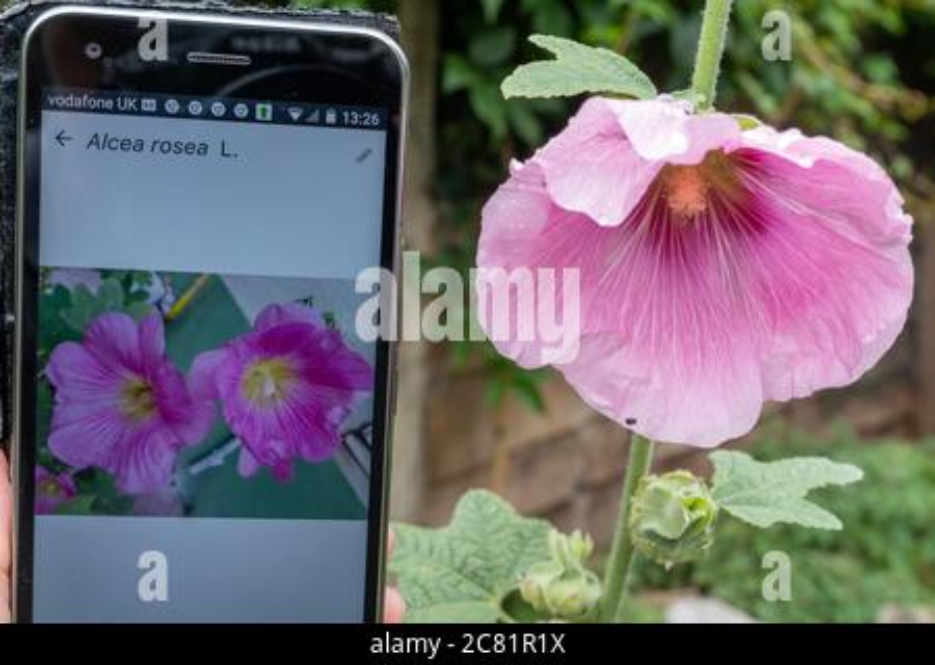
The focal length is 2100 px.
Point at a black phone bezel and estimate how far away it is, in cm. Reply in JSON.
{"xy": [296, 80], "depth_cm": 42.3}
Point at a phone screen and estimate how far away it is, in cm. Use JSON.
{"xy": [204, 356], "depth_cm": 41.3}
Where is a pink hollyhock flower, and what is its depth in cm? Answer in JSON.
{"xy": [703, 264], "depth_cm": 40.4}
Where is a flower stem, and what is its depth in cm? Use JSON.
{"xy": [622, 533], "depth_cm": 43.3}
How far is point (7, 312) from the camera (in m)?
0.42
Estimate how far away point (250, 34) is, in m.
0.42
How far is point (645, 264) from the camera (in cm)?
40.1
